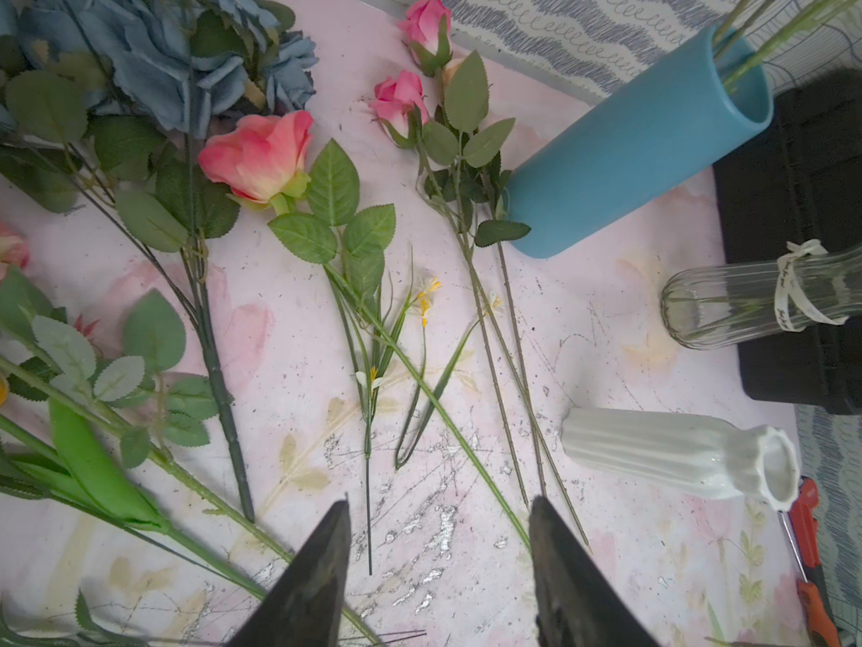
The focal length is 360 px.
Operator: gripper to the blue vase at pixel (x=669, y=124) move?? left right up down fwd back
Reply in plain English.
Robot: Seen from the gripper's frame, the fingertips reach the blue vase at pixel (x=669, y=124) by moving 15.0 centimeters to the right, 8.5 centimeters up and 20.2 centimeters forward.
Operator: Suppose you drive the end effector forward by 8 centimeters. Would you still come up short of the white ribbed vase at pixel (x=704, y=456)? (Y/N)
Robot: Y
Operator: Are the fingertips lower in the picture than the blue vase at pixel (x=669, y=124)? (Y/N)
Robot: Y.
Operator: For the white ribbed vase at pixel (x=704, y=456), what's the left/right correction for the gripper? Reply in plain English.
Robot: Lining my fingers up with the white ribbed vase at pixel (x=704, y=456) takes a sideways move of 19.1 centimeters to the right.
